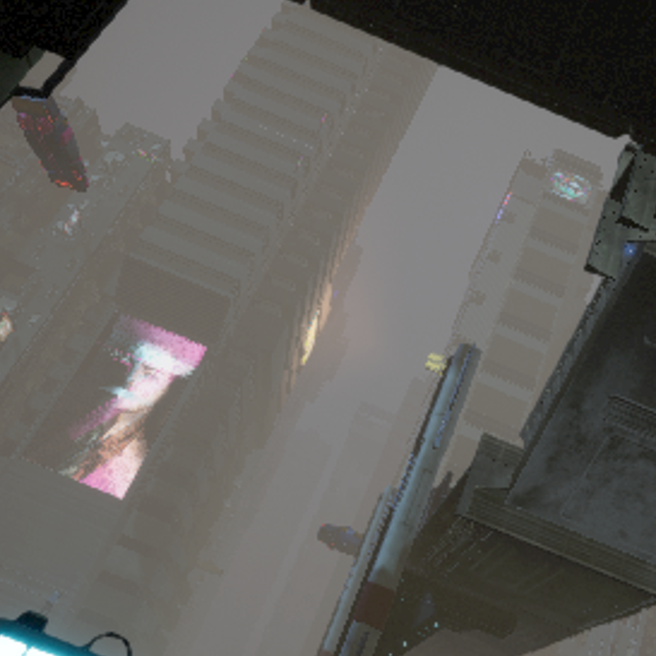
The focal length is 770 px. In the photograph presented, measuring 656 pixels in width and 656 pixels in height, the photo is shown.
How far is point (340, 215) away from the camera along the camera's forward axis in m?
78.5

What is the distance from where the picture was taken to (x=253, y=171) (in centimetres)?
7222

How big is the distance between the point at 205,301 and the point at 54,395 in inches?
543

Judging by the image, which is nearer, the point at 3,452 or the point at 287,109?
the point at 3,452

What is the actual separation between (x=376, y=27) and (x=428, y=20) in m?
1.12

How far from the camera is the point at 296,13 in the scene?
271 feet

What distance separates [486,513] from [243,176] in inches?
2357

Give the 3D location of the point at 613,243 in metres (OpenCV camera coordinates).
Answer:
(4.74, -1.36, 12.39)

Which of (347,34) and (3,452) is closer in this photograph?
(3,452)

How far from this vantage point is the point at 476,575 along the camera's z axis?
19.1m

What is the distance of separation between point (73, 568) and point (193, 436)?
14182 mm

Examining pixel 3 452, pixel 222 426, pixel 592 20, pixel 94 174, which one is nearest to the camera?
pixel 592 20

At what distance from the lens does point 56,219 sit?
72745 mm

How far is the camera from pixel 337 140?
82.6 m

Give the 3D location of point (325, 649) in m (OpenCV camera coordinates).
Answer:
(-0.04, 13.82, 31.85)

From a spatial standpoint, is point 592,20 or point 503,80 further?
point 503,80

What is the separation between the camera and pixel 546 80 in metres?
10.7

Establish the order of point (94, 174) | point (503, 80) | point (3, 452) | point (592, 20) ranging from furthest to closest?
point (94, 174)
point (3, 452)
point (503, 80)
point (592, 20)

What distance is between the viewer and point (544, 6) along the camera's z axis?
972cm

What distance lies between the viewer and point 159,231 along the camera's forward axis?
67.7 metres

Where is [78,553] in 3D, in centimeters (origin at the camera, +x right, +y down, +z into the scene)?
(-1780, 1657, 5673)

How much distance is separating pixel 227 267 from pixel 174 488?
18.7 m

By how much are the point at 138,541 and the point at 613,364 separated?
53941 millimetres
